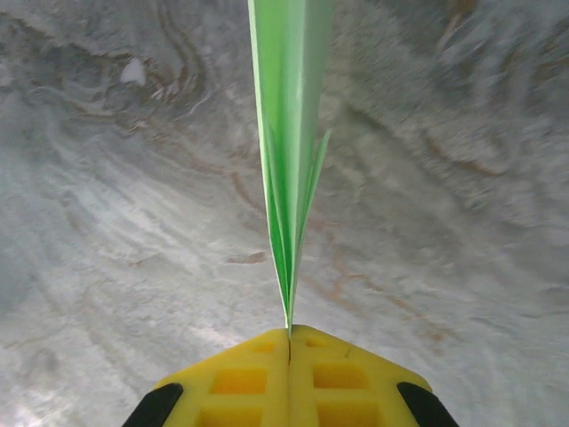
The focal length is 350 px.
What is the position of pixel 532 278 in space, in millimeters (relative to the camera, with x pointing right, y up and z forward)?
(108, -29, 151)

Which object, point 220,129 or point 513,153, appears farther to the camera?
point 220,129

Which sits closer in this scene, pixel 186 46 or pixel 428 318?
pixel 428 318

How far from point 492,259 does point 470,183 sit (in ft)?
0.12

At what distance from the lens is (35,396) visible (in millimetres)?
250

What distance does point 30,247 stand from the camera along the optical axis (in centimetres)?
25.9

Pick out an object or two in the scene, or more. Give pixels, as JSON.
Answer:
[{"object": "paper plane", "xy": [289, 134]}]

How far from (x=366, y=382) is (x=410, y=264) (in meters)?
0.11

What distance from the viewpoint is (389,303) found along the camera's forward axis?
171mm

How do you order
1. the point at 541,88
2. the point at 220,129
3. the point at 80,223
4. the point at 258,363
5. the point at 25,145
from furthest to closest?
the point at 25,145 → the point at 80,223 → the point at 220,129 → the point at 541,88 → the point at 258,363

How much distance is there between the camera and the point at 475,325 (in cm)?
15.8

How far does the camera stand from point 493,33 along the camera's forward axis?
160 millimetres

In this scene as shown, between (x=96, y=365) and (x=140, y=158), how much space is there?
0.466 ft

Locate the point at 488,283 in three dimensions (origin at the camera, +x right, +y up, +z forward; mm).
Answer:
(92, -32, 157)

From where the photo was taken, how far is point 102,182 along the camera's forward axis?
0.24 meters

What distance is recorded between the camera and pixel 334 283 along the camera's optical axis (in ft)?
0.59

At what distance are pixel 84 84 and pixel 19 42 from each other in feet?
0.28

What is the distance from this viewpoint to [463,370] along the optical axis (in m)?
0.16
